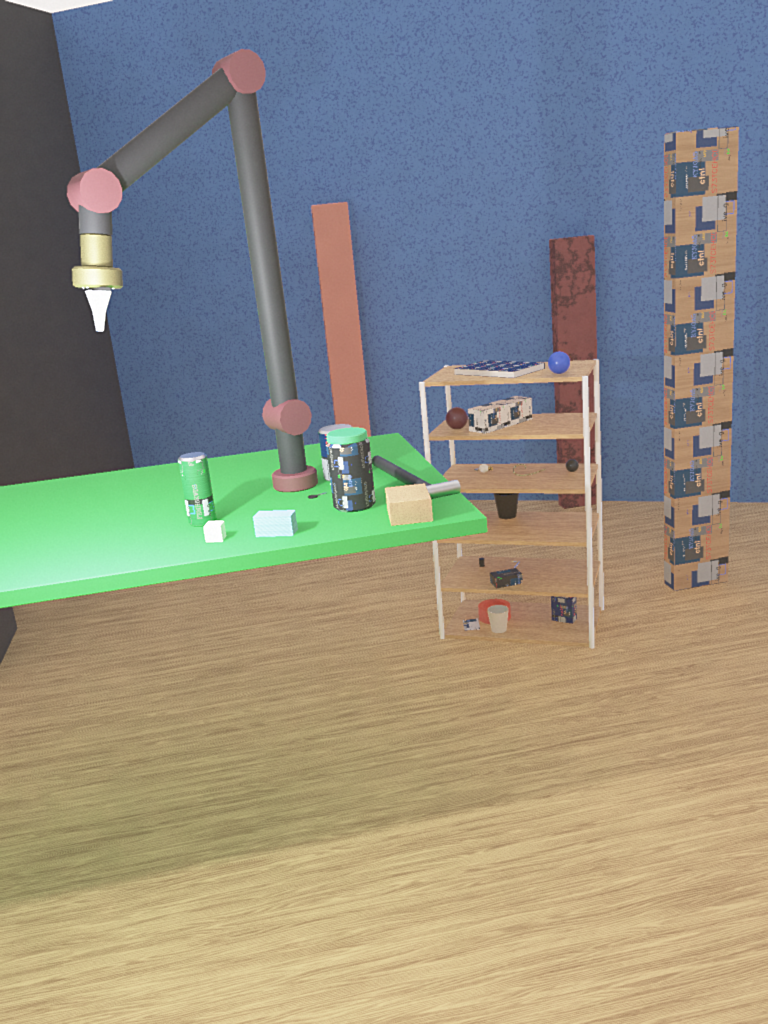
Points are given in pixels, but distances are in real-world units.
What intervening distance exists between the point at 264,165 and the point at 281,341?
328mm

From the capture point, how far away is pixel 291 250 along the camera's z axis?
14.632ft

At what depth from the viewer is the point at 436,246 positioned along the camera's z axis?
4228 mm

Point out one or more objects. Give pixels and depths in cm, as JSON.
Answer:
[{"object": "can", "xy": [197, 488], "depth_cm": 168.1}, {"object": "hammer", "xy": [411, 479], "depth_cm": 180.3}]

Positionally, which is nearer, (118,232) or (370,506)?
(370,506)

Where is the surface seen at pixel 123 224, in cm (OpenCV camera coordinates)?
(-135.2, -149.2, 470.6)

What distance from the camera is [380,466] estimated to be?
1953 mm

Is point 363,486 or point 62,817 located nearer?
point 363,486

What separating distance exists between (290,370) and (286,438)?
13.8 cm

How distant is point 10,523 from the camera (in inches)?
72.86

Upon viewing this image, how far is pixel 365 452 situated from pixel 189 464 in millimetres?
324

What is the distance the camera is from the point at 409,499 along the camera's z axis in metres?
1.602

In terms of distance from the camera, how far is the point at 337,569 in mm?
3820

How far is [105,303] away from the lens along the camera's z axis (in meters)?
1.608

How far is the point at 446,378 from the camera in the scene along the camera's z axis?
286.5 cm

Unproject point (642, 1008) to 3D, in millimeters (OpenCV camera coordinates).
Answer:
(460, 883, 1613)

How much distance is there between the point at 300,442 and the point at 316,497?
13.1 cm

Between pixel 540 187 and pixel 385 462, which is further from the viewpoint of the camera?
pixel 540 187
